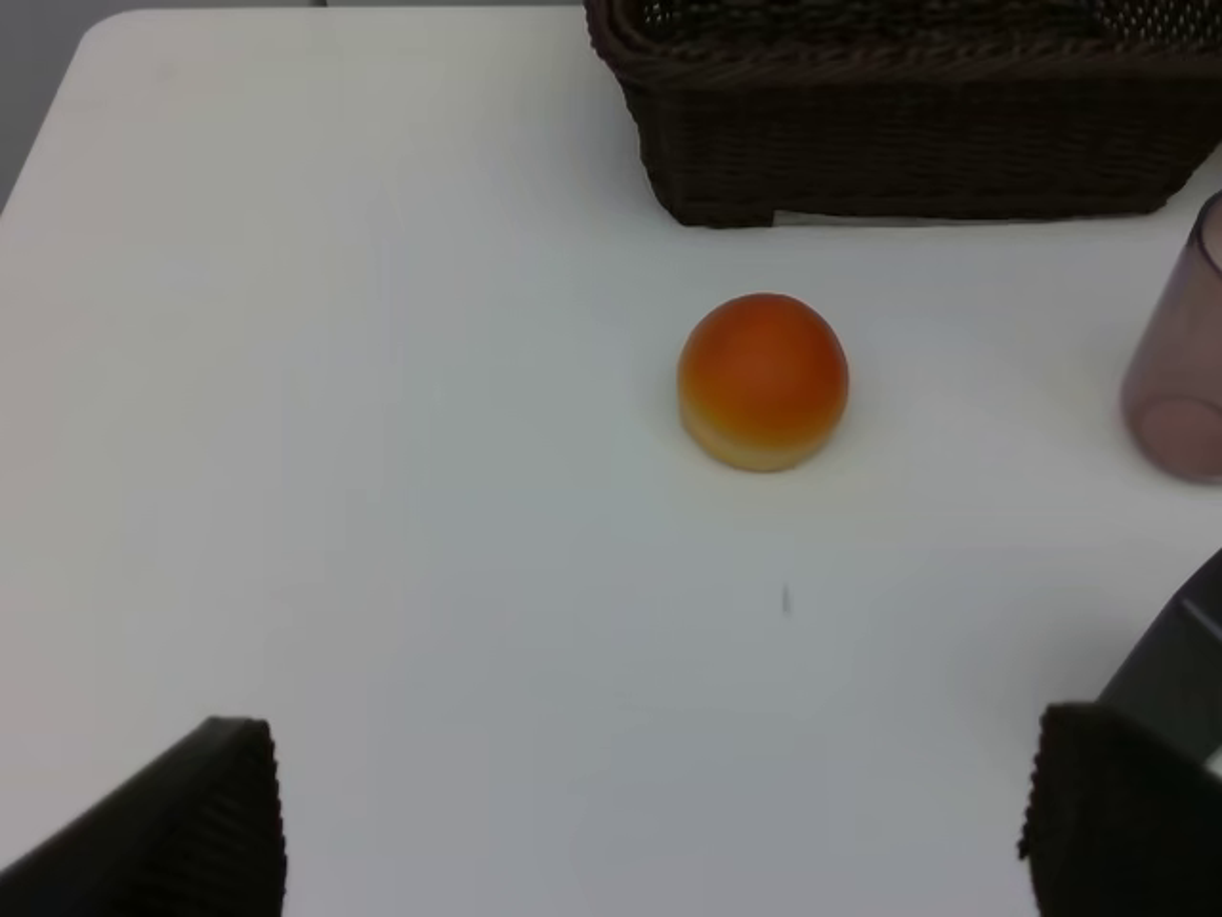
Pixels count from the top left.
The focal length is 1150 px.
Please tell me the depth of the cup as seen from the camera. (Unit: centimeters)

41.1

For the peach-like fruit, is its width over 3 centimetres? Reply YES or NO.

YES

